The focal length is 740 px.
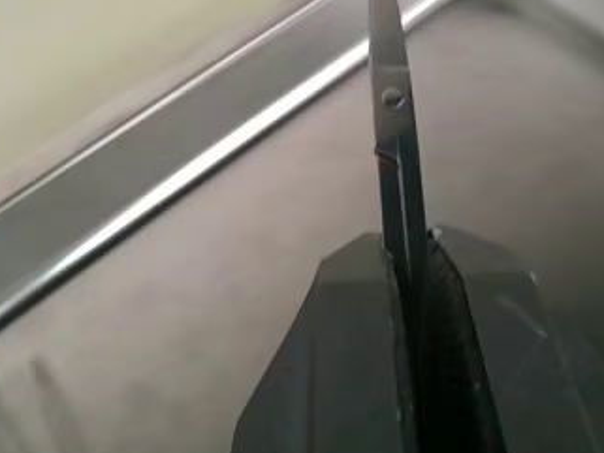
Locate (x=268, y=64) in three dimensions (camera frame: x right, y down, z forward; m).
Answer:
(-0.011, -0.053, 0.242)

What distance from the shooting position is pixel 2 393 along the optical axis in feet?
0.660

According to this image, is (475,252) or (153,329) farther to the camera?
(153,329)

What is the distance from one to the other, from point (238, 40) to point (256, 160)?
0.128 ft

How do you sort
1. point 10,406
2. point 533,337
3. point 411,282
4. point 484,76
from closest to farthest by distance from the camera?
point 533,337 → point 411,282 → point 10,406 → point 484,76

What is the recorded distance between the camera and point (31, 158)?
0.690 ft

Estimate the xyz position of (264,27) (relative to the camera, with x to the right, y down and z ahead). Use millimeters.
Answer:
(-12, -65, 239)

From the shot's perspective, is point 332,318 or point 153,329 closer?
point 332,318

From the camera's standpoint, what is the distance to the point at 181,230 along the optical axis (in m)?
0.227

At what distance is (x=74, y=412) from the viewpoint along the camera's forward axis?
199mm

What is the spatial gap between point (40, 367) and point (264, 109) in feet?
0.342

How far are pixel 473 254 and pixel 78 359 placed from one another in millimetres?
153

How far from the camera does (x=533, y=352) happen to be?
6.7cm

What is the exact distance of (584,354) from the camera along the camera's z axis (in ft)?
0.220

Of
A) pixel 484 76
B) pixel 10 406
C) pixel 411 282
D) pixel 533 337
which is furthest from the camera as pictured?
pixel 484 76

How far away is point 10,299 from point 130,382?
42 mm

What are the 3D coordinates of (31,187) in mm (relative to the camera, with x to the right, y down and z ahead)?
(-75, -11, 208)

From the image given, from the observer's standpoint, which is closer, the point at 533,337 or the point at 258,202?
the point at 533,337

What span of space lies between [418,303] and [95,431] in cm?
13.3

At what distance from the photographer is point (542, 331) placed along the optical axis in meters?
0.069

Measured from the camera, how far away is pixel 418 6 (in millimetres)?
272

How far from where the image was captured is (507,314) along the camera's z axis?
0.071 m
